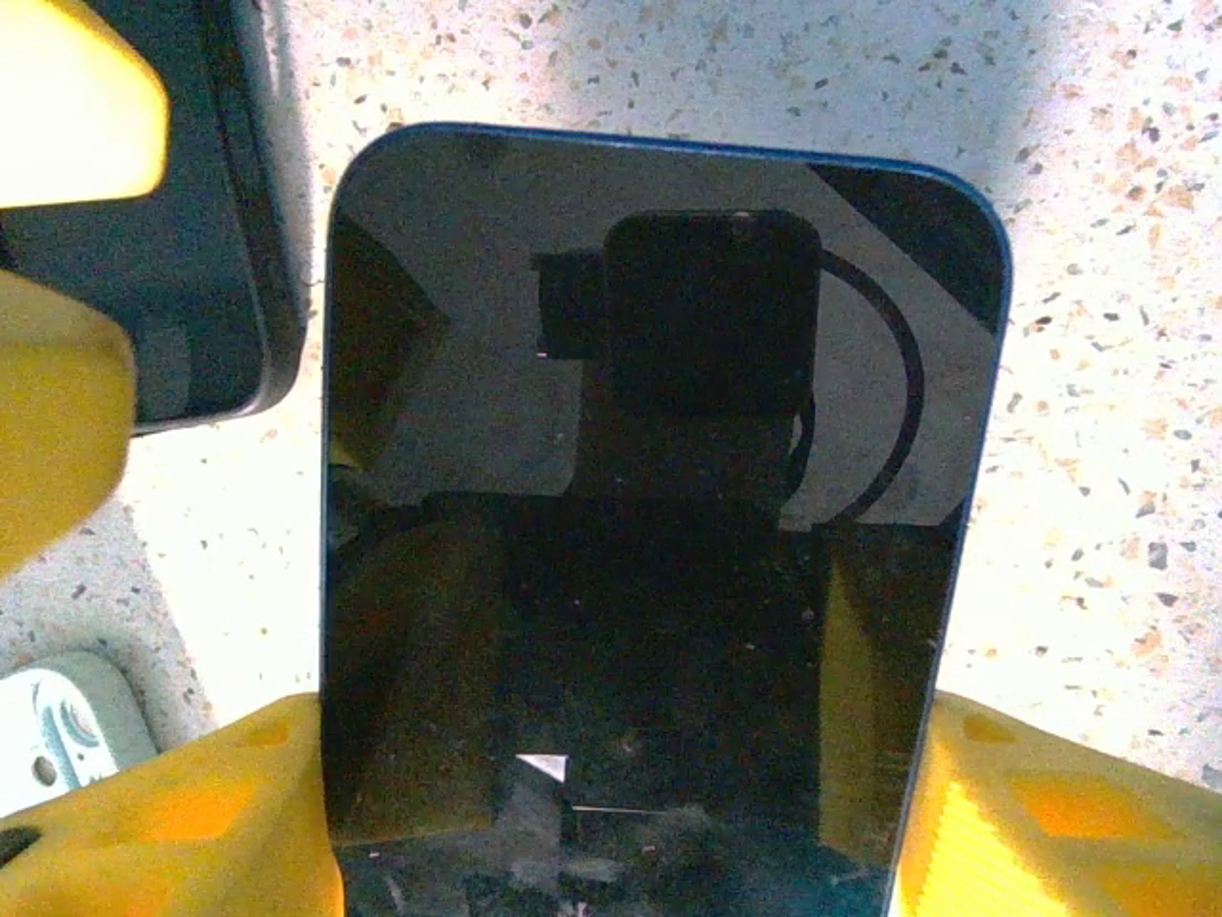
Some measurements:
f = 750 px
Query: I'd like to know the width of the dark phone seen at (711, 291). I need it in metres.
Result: ~0.021 m
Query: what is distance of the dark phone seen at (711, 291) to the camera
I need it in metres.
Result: ~0.076 m
